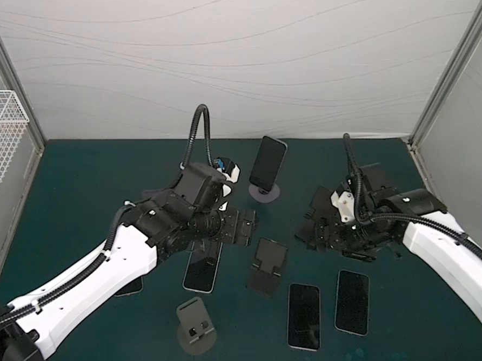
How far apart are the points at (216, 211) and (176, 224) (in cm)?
15.1
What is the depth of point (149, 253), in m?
0.522
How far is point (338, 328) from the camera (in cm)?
86.7
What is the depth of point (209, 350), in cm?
84.1
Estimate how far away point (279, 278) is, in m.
0.914
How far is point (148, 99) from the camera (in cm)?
116.3
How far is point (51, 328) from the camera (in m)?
0.429
